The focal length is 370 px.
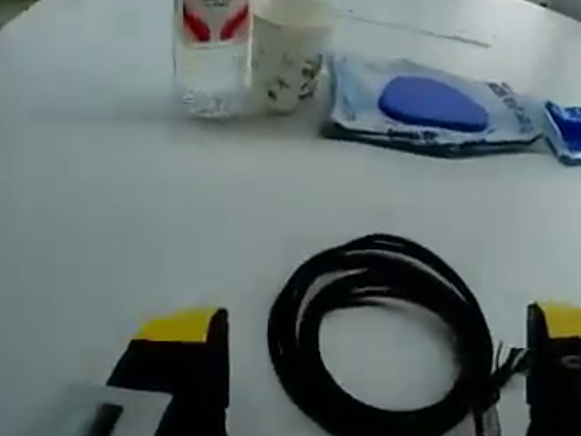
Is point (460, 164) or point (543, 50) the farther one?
point (543, 50)

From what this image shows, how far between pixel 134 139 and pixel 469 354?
0.825 ft

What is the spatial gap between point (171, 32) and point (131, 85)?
0.118m

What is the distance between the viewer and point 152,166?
9.29 inches

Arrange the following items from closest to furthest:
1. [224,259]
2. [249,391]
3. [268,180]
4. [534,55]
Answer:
[249,391] < [224,259] < [268,180] < [534,55]

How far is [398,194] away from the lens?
24.2 cm

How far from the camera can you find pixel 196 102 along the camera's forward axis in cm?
26.6

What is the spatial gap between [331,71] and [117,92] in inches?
7.51

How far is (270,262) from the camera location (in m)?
0.200

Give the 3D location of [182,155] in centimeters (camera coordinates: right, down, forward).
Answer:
(-7.5, -3.9, 24.5)

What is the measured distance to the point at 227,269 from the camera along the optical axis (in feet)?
0.638

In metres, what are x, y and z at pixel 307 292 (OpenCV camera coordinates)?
(0.007, 0.037, 0.182)

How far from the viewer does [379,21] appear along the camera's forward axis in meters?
0.463

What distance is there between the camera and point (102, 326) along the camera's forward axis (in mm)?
164

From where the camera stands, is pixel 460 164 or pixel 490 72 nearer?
pixel 460 164

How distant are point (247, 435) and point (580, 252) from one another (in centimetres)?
25.1

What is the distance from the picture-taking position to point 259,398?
152 mm
